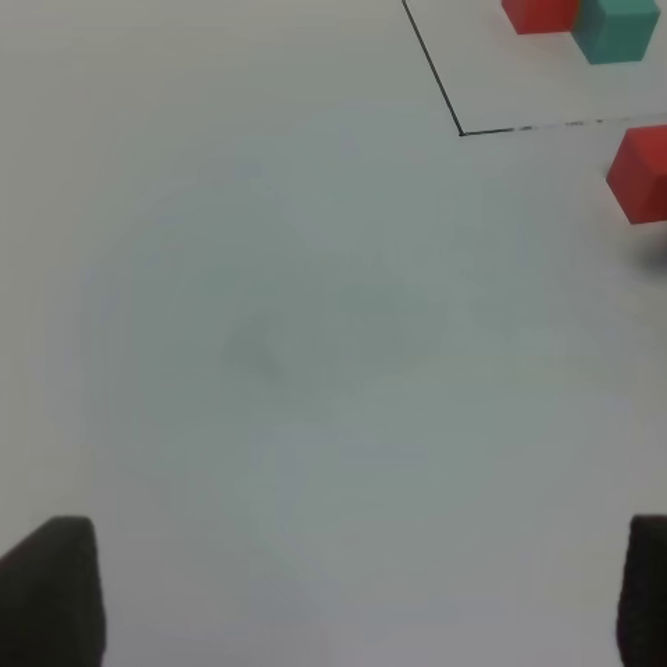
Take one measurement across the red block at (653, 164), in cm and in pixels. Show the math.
Physical size ≈ 5.5 cm
Opposite edges: (650, 126), (659, 220)
Size in the image = √((659 − 650)² + (220 − 126)²) = 94 px
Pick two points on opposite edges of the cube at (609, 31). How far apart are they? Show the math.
Physical size ≈ 5.5 cm
Opposite edges: (573, 31), (653, 31)
Size in the image = 653 − 573 = 80 px
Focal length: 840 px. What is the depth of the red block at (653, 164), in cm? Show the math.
Depth = focal length × physical size ÷ size in the image = 840 × 5.5 ÷ 94 = 49.1 cm
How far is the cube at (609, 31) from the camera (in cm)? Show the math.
Depth = focal length × physical size ÷ size in the image = 840 × 5.5 ÷ 80 = 57.8 cm
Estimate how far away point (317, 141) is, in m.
0.53
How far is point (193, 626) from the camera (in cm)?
34.9
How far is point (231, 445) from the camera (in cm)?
40.0
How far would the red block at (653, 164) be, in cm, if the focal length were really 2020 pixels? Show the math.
Depth = focal length × physical size ÷ size in the image = 2020 × 5.5 ÷ 94 = 118.2 cm
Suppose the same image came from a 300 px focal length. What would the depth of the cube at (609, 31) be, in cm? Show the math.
Depth = focal length × physical size ÷ size in the image = 300 × 5.5 ÷ 80 = 20.6 cm
